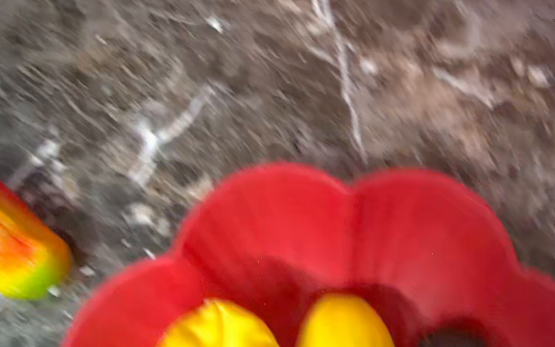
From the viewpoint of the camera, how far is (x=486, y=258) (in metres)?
0.211

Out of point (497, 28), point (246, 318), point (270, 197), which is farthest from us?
point (497, 28)

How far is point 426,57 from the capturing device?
293mm

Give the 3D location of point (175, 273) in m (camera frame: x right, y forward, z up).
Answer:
(-0.046, 0.224, -0.045)

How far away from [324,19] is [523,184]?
159 mm

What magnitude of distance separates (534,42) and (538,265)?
0.139 metres

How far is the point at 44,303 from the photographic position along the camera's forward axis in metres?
0.269

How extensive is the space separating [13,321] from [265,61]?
0.197 meters

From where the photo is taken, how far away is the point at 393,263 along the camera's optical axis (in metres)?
0.239

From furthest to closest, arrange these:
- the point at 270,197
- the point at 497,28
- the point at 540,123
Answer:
the point at 497,28
the point at 540,123
the point at 270,197

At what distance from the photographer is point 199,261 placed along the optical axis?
0.229 m

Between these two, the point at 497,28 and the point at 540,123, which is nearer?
the point at 540,123

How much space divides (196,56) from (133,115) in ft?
0.169

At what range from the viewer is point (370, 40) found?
300mm

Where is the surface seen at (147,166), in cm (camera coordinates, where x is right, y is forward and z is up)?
(-7.3, 28.8, 0.2)

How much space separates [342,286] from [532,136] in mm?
148

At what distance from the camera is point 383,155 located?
276mm

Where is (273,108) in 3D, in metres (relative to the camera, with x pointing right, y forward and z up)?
(0.000, 0.292, 0.036)

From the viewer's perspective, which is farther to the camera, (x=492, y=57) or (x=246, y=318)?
(x=492, y=57)

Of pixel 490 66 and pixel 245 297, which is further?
pixel 490 66

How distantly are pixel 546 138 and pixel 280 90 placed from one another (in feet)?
0.549

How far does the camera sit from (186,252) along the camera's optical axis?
8.81 inches

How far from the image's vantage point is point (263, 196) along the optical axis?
230 mm
